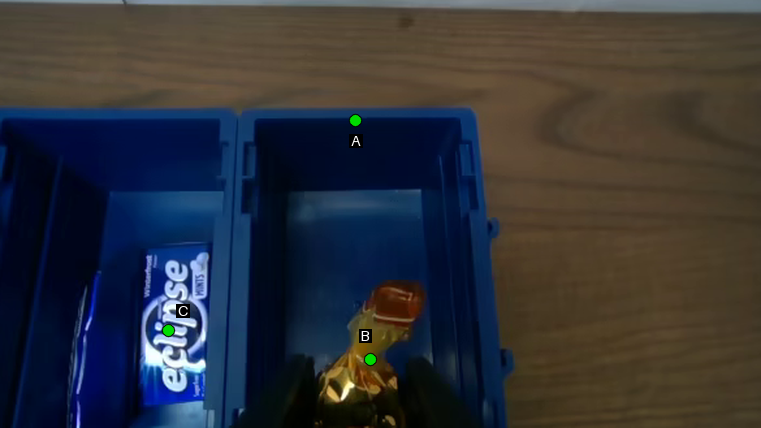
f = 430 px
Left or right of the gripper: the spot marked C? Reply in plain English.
Going by the photo, left.
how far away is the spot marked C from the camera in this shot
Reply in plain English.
Roughly 20.0 cm.
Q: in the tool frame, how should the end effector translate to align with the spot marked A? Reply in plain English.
Shift 0.6 cm to the left and 2.8 cm up.
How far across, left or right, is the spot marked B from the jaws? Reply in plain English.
0.1 cm to the right to line up with the spot marked B.
